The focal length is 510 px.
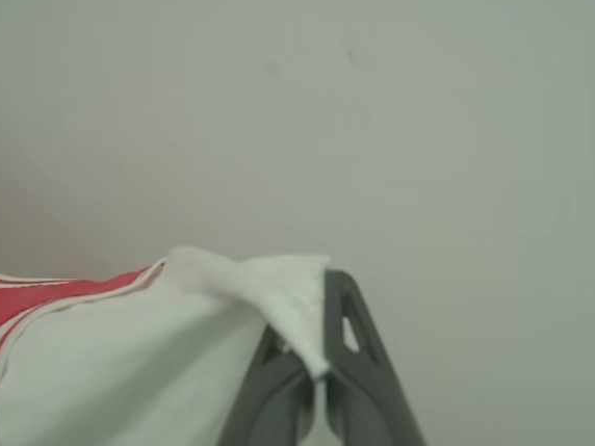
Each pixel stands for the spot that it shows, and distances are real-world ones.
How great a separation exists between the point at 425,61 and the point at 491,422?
22.1cm

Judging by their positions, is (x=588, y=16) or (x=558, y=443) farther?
(x=558, y=443)

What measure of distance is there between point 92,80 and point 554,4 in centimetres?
26.5

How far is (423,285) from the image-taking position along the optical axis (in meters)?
0.29

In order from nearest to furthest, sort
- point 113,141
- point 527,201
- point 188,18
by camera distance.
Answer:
point 527,201 < point 188,18 < point 113,141

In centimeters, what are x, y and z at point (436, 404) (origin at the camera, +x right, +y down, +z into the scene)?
(9.0, 11.7, 31.7)

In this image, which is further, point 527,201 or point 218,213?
point 218,213

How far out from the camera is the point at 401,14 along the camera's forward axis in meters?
0.26

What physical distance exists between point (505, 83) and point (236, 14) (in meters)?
0.15

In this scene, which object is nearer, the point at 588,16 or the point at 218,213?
the point at 588,16

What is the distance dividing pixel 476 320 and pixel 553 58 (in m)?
0.14

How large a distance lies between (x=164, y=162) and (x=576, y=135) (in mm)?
236

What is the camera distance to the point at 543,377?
0.29m

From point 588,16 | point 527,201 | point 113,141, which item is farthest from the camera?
point 113,141

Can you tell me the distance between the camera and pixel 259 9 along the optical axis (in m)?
0.28

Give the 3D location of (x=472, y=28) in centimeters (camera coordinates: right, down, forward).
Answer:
(8.5, -9.4, 24.8)

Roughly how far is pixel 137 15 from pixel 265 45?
8.1 centimetres

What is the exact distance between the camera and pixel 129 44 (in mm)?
311

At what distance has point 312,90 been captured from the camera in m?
0.28

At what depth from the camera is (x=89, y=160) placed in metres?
0.35

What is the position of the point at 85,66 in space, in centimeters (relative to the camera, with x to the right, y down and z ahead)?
(-13.2, -9.8, 32.6)

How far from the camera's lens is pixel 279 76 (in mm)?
286

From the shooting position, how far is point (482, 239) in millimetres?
276
